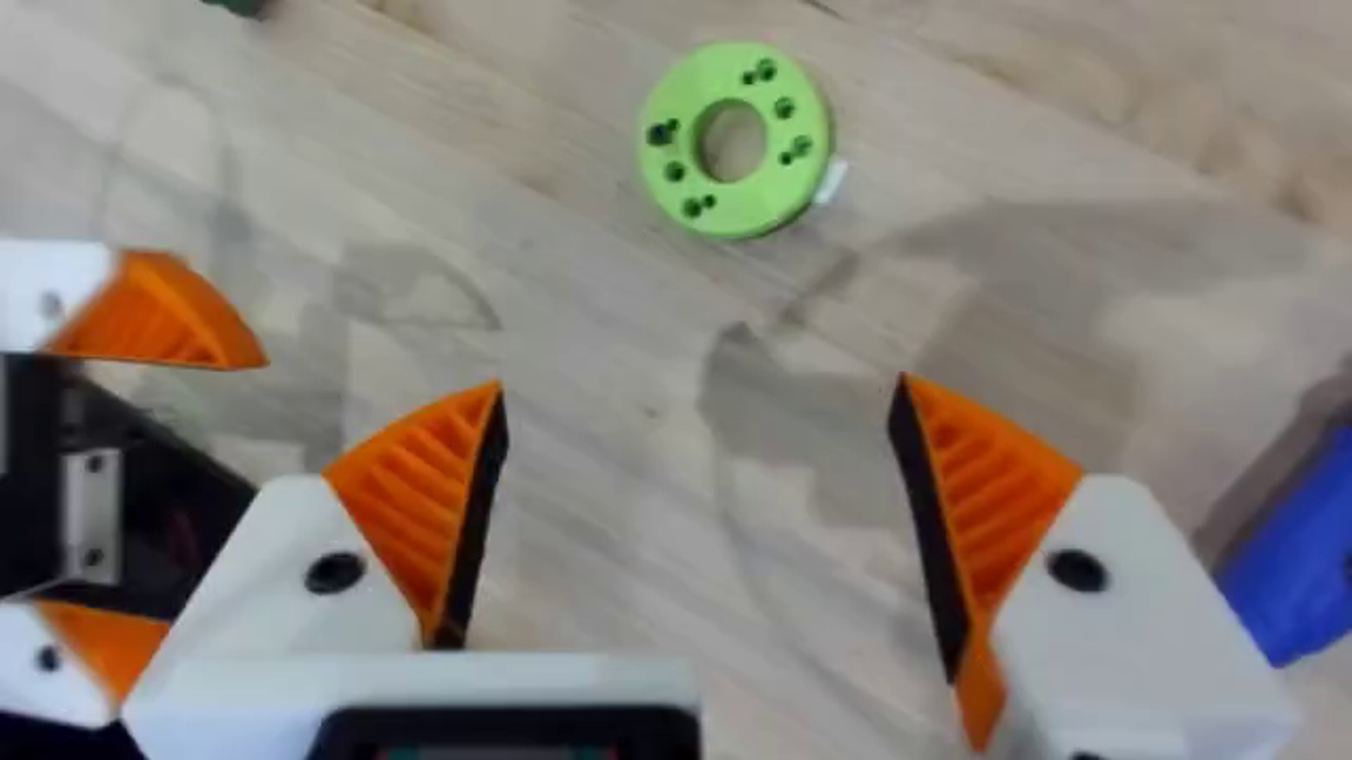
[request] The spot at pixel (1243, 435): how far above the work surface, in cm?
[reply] Around 0.0 cm
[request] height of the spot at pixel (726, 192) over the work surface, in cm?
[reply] Around 2.1 cm
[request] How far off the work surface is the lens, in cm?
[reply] Around 38.1 cm
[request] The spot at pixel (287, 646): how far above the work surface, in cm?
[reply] Around 29.2 cm
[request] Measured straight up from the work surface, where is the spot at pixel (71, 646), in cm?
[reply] Around 18.4 cm
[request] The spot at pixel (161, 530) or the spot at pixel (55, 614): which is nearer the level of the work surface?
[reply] The spot at pixel (161, 530)
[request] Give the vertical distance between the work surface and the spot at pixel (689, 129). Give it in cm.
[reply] Around 2.0 cm
